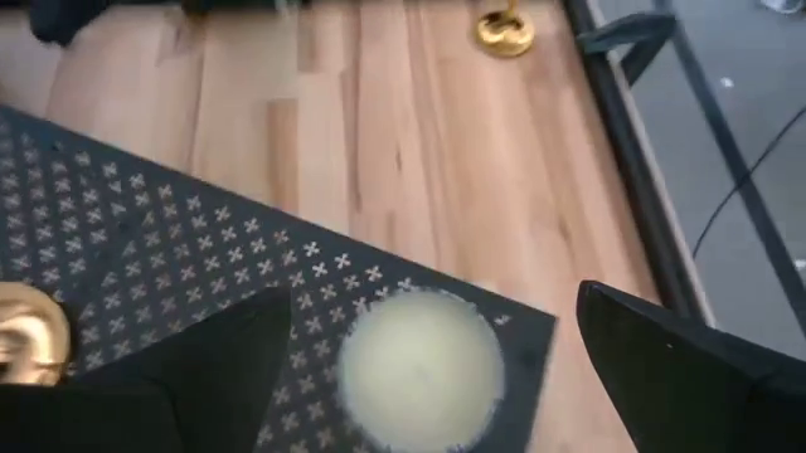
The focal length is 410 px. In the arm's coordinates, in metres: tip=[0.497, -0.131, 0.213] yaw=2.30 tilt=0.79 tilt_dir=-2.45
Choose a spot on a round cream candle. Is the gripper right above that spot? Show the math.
Round cream candle: at (422, 366)
Going straight down, the gripper lands at: (422, 332)
Gap right in the picture ≈ 0.000 m
Gap up in the picture ≈ -0.012 m
Picture right, in the arm's axes = (cos(yaw), sin(yaw)) = (cos(2.30), sin(2.30)) = (-0.666, 0.746)
Picture up, in the arm's axes = (-sin(yaw), cos(yaw)) = (-0.746, -0.666)
Move = gap right * picture right + gap up * picture up = 0.000 * (-0.666, 0.746) + (-0.012) * (-0.746, -0.666) = (0.009, 0.008) m
New position = tip + move = (0.497, -0.131) + (0.009, 0.008) = (0.506, -0.123) m
Length of the move = sqrt(0.009^2 + 0.008^2) = 0.012 m
Lined up (within 0.02 m)? 0.012 < 0.02, so yes
